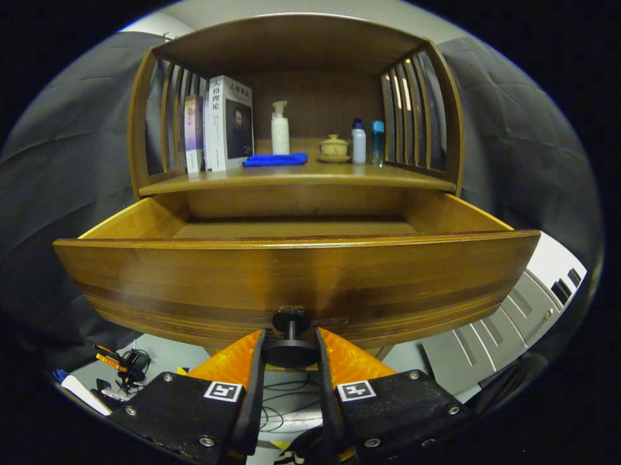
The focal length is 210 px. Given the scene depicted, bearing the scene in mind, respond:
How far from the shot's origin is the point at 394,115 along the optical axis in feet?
1.487

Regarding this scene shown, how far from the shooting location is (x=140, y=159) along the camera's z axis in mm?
258

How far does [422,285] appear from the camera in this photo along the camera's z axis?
154mm

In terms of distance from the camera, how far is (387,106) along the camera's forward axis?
1.584 ft

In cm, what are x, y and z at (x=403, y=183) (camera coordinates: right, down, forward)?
(13.8, -8.4, 28.5)

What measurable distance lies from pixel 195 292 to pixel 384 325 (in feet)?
0.540

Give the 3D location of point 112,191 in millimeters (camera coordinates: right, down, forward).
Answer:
(-808, -213, 573)

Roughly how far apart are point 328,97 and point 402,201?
0.417 m

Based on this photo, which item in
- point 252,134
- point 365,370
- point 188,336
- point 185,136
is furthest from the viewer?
point 252,134

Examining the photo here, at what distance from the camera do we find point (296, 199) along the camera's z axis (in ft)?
1.469

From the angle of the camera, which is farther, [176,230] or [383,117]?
[383,117]

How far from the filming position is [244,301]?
0.148 meters

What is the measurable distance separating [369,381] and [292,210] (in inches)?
16.45

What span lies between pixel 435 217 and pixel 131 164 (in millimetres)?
530

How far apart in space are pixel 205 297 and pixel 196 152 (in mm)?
428

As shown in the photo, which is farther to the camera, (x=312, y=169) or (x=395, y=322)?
(x=312, y=169)

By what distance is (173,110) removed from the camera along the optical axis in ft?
1.081

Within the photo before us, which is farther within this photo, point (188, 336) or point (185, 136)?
point (185, 136)

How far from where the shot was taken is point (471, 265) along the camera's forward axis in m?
0.154

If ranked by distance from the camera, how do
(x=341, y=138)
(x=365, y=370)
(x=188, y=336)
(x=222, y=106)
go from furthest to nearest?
(x=341, y=138), (x=222, y=106), (x=188, y=336), (x=365, y=370)

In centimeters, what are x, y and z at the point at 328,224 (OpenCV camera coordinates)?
(3.6, -1.9, 41.9)

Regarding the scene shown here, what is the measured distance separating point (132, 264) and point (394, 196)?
0.487m

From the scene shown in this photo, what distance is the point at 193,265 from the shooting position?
0.136 metres
